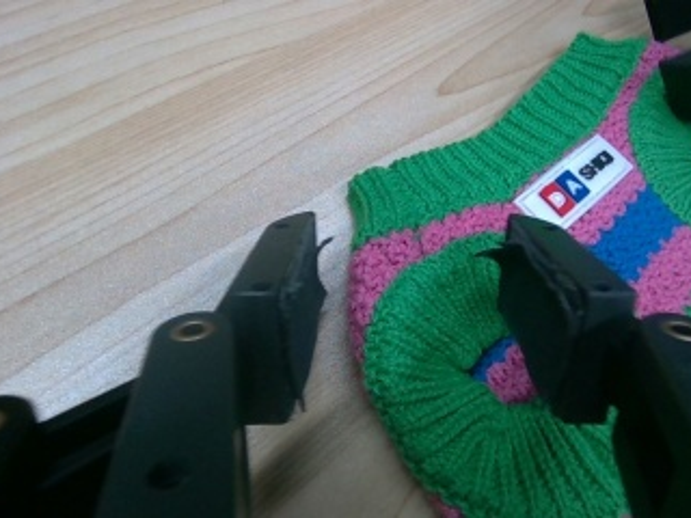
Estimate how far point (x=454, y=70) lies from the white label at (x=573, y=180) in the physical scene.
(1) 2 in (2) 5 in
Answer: (1)
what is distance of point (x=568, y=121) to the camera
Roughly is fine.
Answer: 5 in
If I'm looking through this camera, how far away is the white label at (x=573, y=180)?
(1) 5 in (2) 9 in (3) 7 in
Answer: (1)
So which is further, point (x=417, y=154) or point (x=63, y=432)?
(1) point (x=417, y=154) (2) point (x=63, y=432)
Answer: (1)
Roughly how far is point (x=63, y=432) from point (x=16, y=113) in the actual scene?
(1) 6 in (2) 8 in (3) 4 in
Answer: (3)
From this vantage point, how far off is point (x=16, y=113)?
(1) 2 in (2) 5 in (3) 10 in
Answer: (2)
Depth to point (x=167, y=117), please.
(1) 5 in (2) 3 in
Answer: (1)
